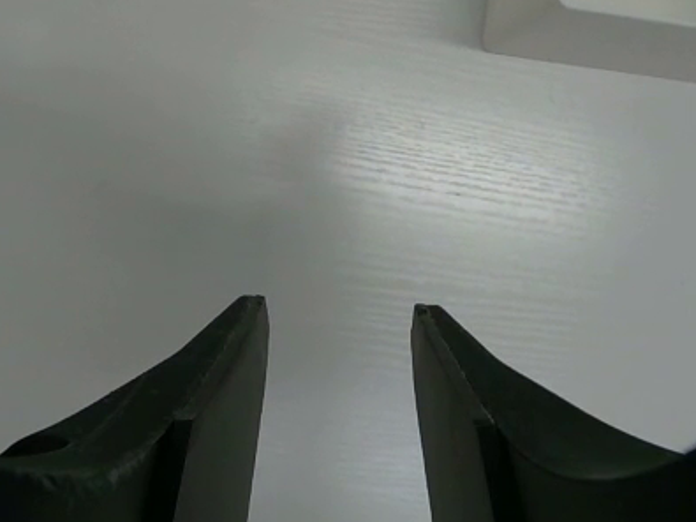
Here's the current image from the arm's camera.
Q: Distance of pixel (485, 29) from the lens in meters?
A: 0.307 metres
Q: Guess how far pixel (531, 80) is from the lens. I need it in meters.
A: 0.315 metres
Q: Depth-wise, which is further back, pixel (640, 395) or pixel (111, 459)?
A: pixel (640, 395)
Q: Calculate the distance from pixel (531, 80) to pixel (111, 459). I need it in meters.
A: 0.288 metres
Q: how far away is pixel (605, 254) from the camera in this shot
I need it in meters.
A: 0.329 metres
